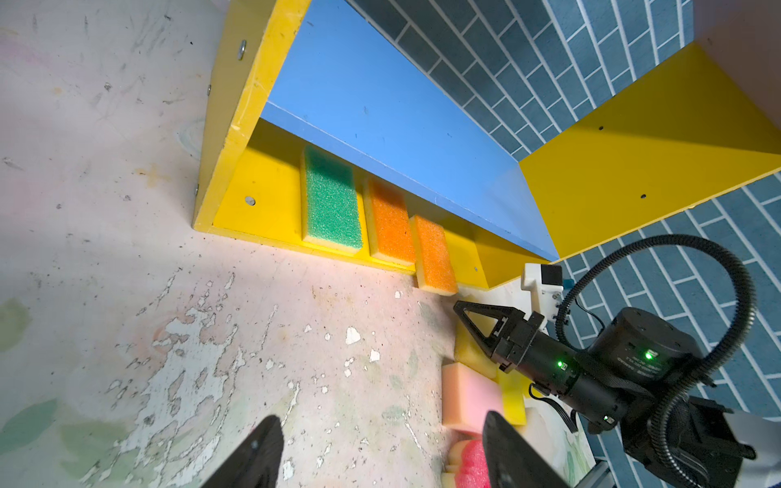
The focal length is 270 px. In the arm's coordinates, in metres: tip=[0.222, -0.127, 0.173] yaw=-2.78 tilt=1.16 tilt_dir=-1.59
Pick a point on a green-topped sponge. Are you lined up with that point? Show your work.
Green-topped sponge: at (329, 197)
Where the gripper would land if lowered straight down: (226, 439)
Offset right in the picture ≈ 0.040 m
Offset up in the picture ≈ 0.224 m
Picture right, in the arm's axes = (cos(yaw), sin(yaw)) = (cos(-2.78), sin(-2.78)) = (-0.935, -0.354)
Picture up, in the arm's axes = (-sin(yaw), cos(yaw)) = (0.354, -0.935)
Move = offset right * picture right + offset up * picture up = 0.040 * (-0.935, -0.354) + 0.224 * (0.354, -0.935) = (0.042, -0.224) m
Goal = tip + move = (0.222, -0.127) + (0.042, -0.224) = (0.264, -0.351) m
Distance to move = sqrt(0.042^2 + (-0.224)^2) = 0.228 m
Lined up (within 0.02 m)? 0.228 >= 0.02, so no
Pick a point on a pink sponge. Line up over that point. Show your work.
Pink sponge: at (470, 392)
Where the gripper would land if lowered straight down: (226, 439)
Offset right in the picture ≈ 0.273 m
Offset up in the picture ≈ 0.051 m
Picture right, in the arm's axes = (cos(yaw), sin(yaw)) = (cos(-2.78), sin(-2.78)) = (-0.935, -0.354)
Picture up, in the arm's axes = (-sin(yaw), cos(yaw)) = (0.354, -0.935)
Move = offset right * picture right + offset up * picture up = 0.273 * (-0.935, -0.354) + 0.051 * (0.354, -0.935) = (-0.237, -0.144) m
Goal = tip + move = (0.222, -0.127) + (-0.237, -0.144) = (-0.015, -0.271) m
Distance to move = sqrt((-0.237)^2 + (-0.144)^2) = 0.277 m
Lined up before the move (within 0.02 m)? 0.277 >= 0.02, so no
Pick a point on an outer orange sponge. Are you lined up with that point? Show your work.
Outer orange sponge: at (391, 248)
Where the gripper would land if lowered straight down: (226, 439)
Offset right in the picture ≈ 0.137 m
Offset up in the picture ≈ 0.201 m
Picture right, in the arm's axes = (cos(yaw), sin(yaw)) = (cos(-2.78), sin(-2.78)) = (-0.935, -0.354)
Picture up, in the arm's axes = (-sin(yaw), cos(yaw)) = (0.354, -0.935)
Move = offset right * picture right + offset up * picture up = 0.137 * (-0.935, -0.354) + 0.201 * (0.354, -0.935) = (-0.057, -0.236) m
Goal = tip + move = (0.222, -0.127) + (-0.057, -0.236) = (0.165, -0.363) m
Distance to move = sqrt((-0.057)^2 + (-0.236)^2) = 0.243 m
Lined up (within 0.02 m)? 0.243 >= 0.02, so no
